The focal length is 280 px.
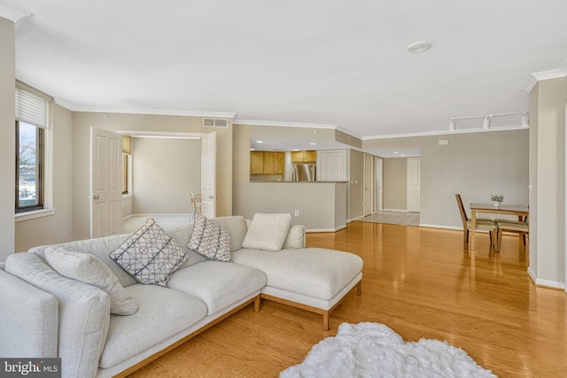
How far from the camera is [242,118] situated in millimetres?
5430

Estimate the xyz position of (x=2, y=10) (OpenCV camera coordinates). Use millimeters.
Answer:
(-2033, -1293, 2035)

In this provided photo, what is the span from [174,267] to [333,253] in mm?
1441

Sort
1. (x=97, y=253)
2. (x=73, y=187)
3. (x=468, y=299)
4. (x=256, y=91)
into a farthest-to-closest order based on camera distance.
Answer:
(x=73, y=187) → (x=256, y=91) → (x=468, y=299) → (x=97, y=253)

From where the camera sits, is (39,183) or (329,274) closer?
(329,274)

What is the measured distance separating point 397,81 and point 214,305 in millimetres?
3149

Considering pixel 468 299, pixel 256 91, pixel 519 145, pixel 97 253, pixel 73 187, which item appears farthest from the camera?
pixel 519 145

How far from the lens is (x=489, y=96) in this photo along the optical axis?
3916 mm

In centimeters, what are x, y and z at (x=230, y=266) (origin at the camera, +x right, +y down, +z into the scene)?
(-45, 67, 242)

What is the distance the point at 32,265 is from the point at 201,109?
368 centimetres

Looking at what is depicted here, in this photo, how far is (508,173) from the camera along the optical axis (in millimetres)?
6051

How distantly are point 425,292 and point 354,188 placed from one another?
4921 mm

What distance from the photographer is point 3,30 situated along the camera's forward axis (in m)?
2.09

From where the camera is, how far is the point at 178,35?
2402mm

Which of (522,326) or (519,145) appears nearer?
(522,326)

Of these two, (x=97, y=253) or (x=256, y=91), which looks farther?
(x=256, y=91)

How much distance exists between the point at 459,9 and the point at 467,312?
2456 millimetres

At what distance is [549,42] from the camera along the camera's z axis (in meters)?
2.45

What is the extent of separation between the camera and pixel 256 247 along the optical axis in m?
2.96

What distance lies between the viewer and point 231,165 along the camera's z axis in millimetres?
5164

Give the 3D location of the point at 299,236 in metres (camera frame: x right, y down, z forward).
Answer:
(0.18, 0.52, 3.04)

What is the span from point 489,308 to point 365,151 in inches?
239

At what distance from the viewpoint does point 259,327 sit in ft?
7.29
